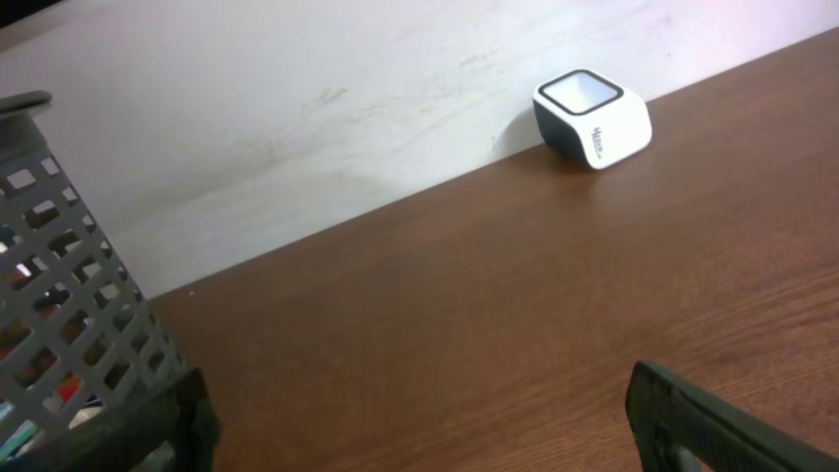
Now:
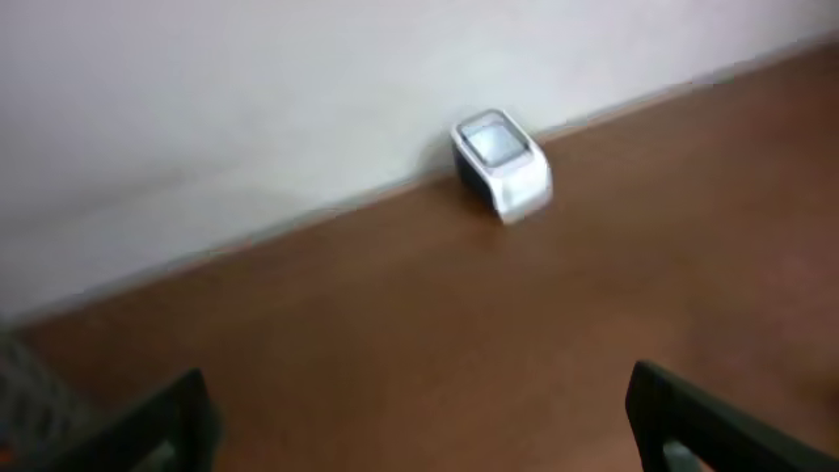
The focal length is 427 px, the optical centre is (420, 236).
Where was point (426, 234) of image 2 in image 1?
[508, 198]
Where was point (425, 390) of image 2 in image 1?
[497, 326]
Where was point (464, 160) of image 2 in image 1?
[547, 113]
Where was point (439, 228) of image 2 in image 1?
[523, 192]
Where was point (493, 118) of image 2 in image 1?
[580, 77]
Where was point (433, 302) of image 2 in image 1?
[512, 250]
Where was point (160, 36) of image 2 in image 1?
[261, 21]
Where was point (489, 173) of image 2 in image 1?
[576, 119]
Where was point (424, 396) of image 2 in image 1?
[495, 332]
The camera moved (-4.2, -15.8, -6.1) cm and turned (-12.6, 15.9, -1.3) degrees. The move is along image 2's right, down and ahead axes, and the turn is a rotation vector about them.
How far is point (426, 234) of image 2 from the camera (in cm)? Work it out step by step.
Same point in image 1: (508, 198)
Lens distortion: small
With the camera's turn undone = (508, 198) rotated by (12.6, -15.9, 1.3) degrees = (391, 102)
Shift in y = 102 - 234 = -132 px
Pixels from centre = 102 - 236 = -134 px
Depth = (focal length × move down - pixels from centre × move ahead) / shift = (427 × (-15.8) - (-134) × (-6.1)) / (-132) = (-6746.6 - 817.4) / (-132) = -7564 / (-132) = 57.3 cm
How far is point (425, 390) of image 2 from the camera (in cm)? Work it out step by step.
Same point in image 1: (497, 326)
Lens distortion: small
With the camera's turn undone = (497, 326) rotated by (12.6, -15.9, 1.3) degrees = (376, 230)
Shift in y = 230 - 390 = -160 px
Pixels from centre = 230 - 236 = -6 px
Depth = (focal length × move down - pixels from centre × move ahead) / shift = (427 × (-15.8) - (-6) × (-6.1)) / (-160) = (-6746.6 - 36.6) / (-160) = -6783.2 / (-160) = 42.4 cm
